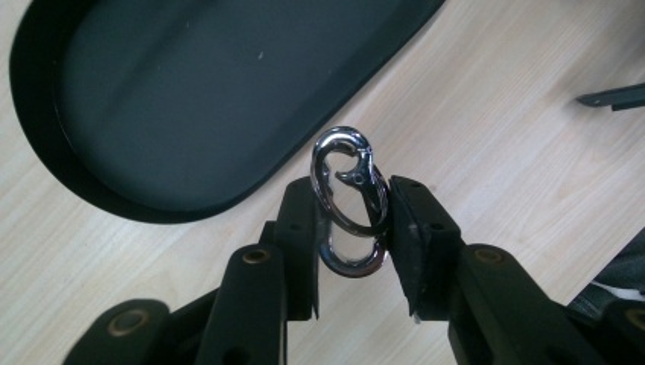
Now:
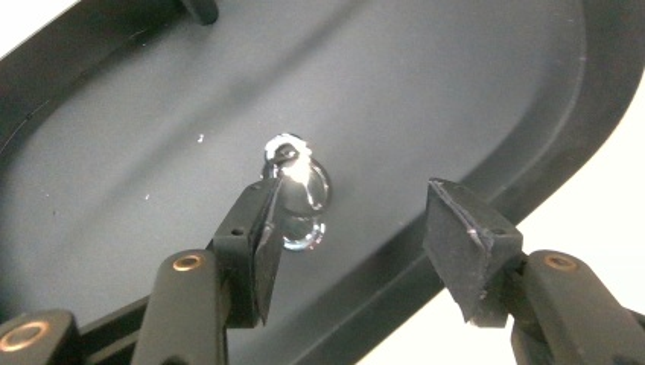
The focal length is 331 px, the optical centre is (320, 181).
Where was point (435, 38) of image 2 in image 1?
out of view
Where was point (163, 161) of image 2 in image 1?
[165, 43]
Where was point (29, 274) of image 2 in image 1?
[93, 126]
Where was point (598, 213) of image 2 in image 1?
[469, 54]
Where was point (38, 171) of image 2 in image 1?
[85, 57]
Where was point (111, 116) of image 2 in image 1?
[126, 14]
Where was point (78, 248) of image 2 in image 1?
[120, 107]
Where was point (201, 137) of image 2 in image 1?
[188, 23]
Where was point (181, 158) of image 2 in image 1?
[177, 39]
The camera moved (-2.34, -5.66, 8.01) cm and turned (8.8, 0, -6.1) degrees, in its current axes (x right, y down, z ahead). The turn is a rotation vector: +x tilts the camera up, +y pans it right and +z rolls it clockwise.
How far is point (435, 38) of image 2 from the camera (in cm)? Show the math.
In image 1: out of view, so can't triangulate
Depth ≈ 14.8 cm
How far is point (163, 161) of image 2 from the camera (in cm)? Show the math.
In image 1: (165, 43)
Lens distortion: small
Corrected for the turn = (165, 43) rotated by (-8.8, 0, 6.1) degrees = (185, 85)
Shift in y = 85 − 161 = -76 px
Pixels from centre = 85 − 181 = -96 px
Depth = (focal length × move down − pixels from centre × move ahead) ÷ shift = (331 × (-5.66) − (-96) × 8.01) ÷ (-76) = (-1873.46 − (-768.96)) ÷ (-76) = -1104.5 ÷ (-76) = 14.5 cm
